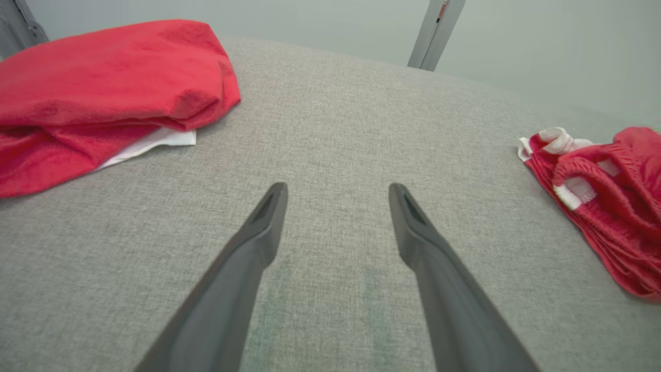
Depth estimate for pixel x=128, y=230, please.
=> The camera is 13.6 centimetres from pixel x=128, y=230.
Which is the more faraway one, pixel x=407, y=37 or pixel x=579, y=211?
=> It's pixel x=407, y=37.
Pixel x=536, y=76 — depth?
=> Depth: 64.3 centimetres.
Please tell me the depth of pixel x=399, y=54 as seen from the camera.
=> Approximately 62.6 centimetres.
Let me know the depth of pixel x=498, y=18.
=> Roughly 56.0 centimetres from the viewpoint.
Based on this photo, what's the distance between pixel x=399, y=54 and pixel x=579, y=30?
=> Best guess: 42.8 centimetres.
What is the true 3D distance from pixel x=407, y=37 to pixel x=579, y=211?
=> They're about 55.5 centimetres apart.
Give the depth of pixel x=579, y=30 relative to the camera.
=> Its depth is about 56.4 centimetres.
